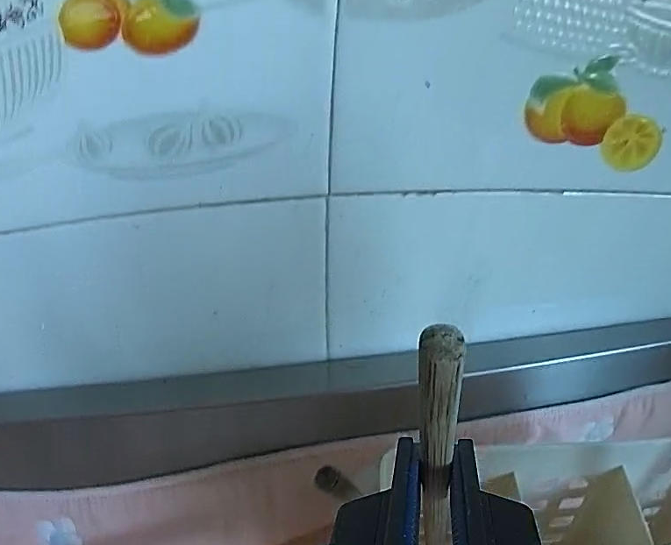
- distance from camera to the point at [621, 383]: 356 mm
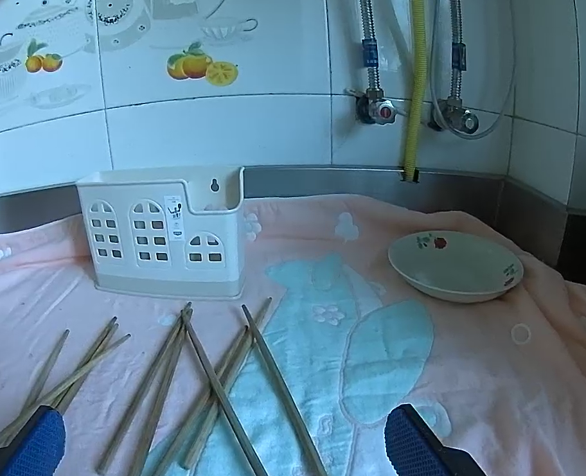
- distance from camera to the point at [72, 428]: 249 mm
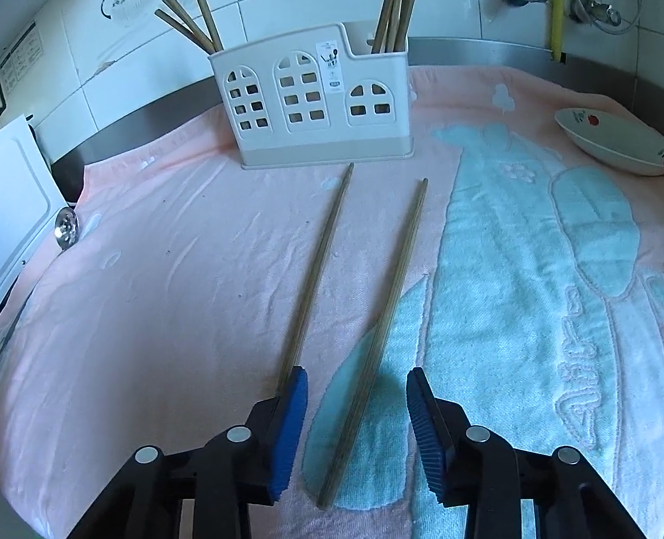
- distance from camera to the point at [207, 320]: 180 mm
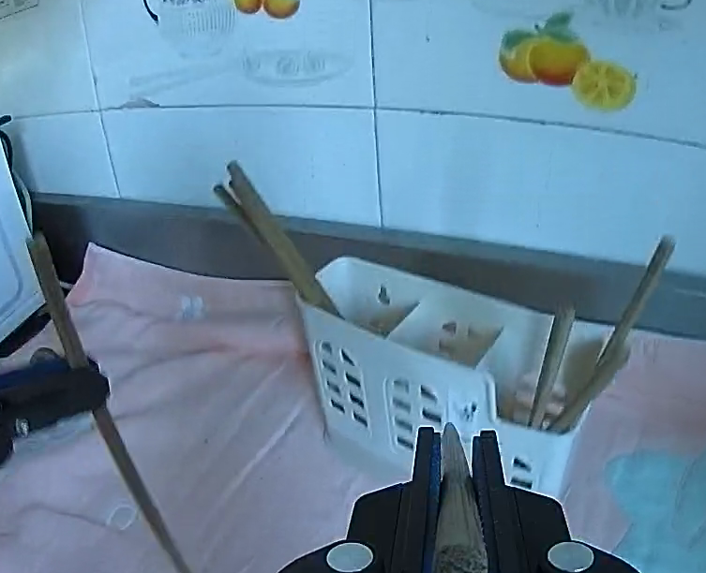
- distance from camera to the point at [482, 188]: 446 mm
